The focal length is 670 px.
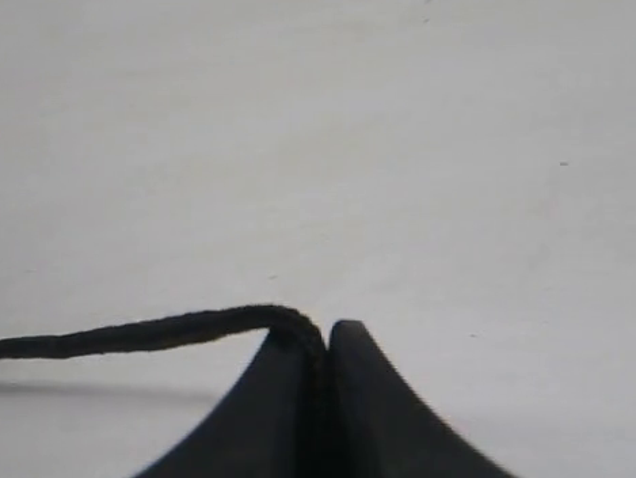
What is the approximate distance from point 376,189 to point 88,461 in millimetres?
205

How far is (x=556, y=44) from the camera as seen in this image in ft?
1.161

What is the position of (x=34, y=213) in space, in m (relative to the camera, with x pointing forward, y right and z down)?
(0.413, -0.176, -0.016)

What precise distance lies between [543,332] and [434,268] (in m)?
0.057

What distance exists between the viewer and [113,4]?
45.7 centimetres

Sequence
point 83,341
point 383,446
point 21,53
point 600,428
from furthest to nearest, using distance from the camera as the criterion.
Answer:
point 21,53, point 83,341, point 600,428, point 383,446

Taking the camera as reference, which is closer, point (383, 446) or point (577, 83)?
point (383, 446)

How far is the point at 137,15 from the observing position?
1.466 feet

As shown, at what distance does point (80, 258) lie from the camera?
392mm

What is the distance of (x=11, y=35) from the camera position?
475 mm

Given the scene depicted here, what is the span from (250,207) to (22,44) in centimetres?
23.1

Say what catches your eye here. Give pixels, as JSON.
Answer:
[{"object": "cord", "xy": [109, 340]}]

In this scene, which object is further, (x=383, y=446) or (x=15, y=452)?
(x=15, y=452)

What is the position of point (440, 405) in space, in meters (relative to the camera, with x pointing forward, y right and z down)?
(0.311, 0.056, 0.076)

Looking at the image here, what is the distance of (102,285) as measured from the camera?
381 millimetres

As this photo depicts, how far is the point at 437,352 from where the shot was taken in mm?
319

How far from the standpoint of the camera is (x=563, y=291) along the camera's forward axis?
31.2 cm
